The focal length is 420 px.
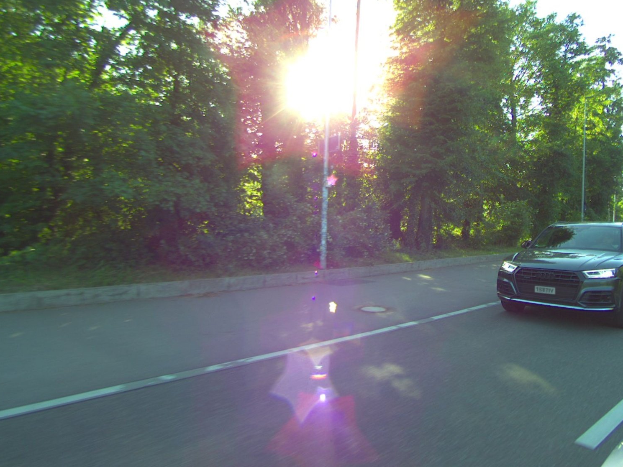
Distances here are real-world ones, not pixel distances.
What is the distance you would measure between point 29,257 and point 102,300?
1.61 m

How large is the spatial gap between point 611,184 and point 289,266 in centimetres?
5401

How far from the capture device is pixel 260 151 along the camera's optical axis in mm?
15588

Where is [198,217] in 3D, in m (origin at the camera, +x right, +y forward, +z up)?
(-2.97, 10.91, 0.41)

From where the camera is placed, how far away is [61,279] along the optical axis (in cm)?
835

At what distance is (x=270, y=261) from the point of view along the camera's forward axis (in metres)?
10.8

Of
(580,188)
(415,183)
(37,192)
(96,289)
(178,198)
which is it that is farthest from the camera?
(580,188)

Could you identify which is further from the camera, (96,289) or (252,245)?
(252,245)

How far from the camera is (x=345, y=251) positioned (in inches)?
559

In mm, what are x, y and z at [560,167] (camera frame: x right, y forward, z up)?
(18370, 30413, 4721)

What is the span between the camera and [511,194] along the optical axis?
91.4 feet

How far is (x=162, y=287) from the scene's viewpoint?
28.7 feet

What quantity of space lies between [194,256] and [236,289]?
1289 millimetres

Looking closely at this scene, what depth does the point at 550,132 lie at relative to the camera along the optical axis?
1364 inches

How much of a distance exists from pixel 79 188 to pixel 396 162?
12504 millimetres

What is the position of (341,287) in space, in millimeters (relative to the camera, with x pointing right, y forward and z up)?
(741, 10336, -1294)

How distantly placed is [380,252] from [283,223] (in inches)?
174

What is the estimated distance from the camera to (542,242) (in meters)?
7.98

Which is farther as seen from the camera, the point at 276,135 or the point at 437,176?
the point at 437,176

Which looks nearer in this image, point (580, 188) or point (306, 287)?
point (306, 287)

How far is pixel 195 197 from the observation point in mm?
8961

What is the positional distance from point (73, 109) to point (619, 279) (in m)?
8.97

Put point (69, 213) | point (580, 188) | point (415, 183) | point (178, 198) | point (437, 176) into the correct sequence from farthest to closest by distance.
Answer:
point (580, 188) → point (437, 176) → point (415, 183) → point (69, 213) → point (178, 198)
